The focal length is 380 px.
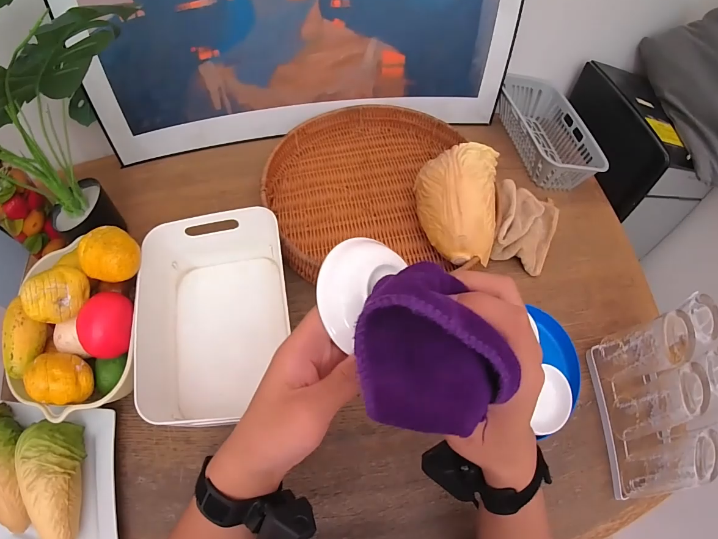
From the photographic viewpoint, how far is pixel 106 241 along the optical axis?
0.345 meters

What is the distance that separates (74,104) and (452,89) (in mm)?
669

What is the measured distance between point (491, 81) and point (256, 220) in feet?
1.551

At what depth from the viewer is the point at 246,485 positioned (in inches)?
8.58

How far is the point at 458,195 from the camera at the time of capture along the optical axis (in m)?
0.454

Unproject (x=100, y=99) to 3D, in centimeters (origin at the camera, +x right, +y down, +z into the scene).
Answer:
(-40.3, -28.1, 45.1)

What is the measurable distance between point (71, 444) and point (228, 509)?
9.86 inches

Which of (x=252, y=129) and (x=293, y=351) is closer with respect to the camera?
(x=293, y=351)

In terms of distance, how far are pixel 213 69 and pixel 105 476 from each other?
1.904 feet

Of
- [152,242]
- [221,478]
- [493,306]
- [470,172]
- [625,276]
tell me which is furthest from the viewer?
[625,276]

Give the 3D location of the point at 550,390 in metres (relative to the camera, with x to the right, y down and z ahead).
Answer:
(0.237, 0.143, 0.400)

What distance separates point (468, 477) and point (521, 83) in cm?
69.9

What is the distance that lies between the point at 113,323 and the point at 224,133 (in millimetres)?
380

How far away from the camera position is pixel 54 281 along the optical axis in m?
0.311

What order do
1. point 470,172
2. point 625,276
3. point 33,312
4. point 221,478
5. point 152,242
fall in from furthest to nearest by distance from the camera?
point 625,276 > point 470,172 > point 152,242 > point 33,312 > point 221,478

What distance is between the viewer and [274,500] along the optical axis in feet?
0.766

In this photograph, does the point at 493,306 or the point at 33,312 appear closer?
the point at 493,306

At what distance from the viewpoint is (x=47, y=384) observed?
291mm

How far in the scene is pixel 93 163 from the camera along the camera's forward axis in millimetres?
564

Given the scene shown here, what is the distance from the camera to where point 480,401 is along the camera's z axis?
16.4cm

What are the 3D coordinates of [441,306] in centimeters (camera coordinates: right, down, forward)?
(3.8, 1.6, 16.7)

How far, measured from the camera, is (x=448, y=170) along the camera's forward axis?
468 mm

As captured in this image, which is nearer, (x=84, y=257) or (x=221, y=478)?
(x=221, y=478)
